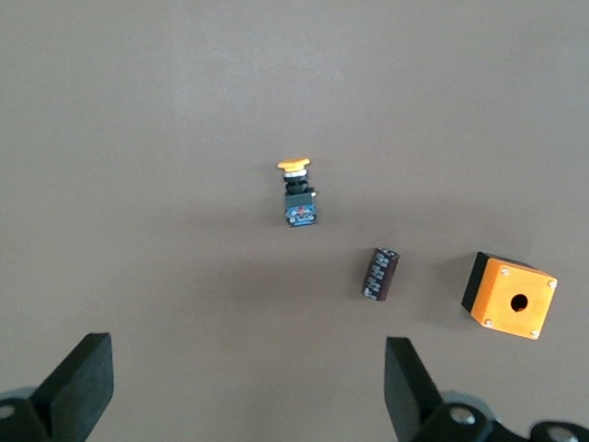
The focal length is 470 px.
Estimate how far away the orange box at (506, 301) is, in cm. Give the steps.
Actual size ~ 8.2 cm
Edge pixels: (497, 329), (519, 263)
Size in pixels = sqrt((519 - 497)**2 + (329 - 263)**2) = 70 px
Distance from the camera = focal length * actual size / size in pixels = 470 * 8.2 / 70 = 55.1 cm
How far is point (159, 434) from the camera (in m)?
0.623
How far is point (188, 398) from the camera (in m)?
0.617
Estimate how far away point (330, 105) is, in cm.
57.5
